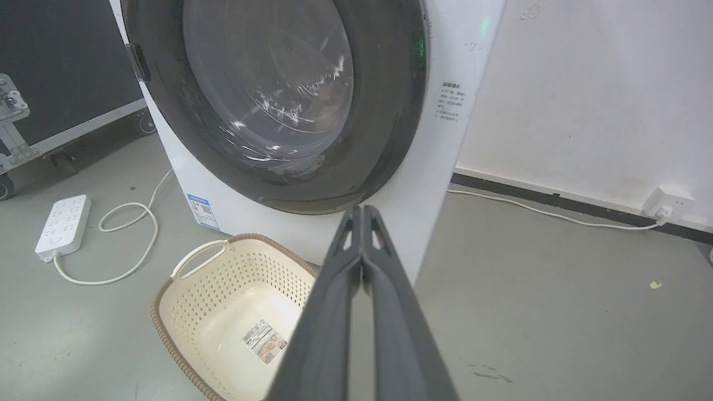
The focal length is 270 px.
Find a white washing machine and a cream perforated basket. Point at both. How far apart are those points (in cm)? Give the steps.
White washing machine: at (310, 93), depth: about 45.0 cm
Cream perforated basket: at (226, 308), depth: about 60.1 cm
Gap in the image plane: about 47.0 cm
Depth gap = 60.1 - 45.0 = 15.1 cm
Distance = sqrt(gap in the image plane^2 + depth gap^2) = sqrt(47.0^2 + 15.1^2) = 49.4 cm
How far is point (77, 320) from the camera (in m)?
0.57
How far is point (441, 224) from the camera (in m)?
0.85
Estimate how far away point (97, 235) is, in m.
0.76
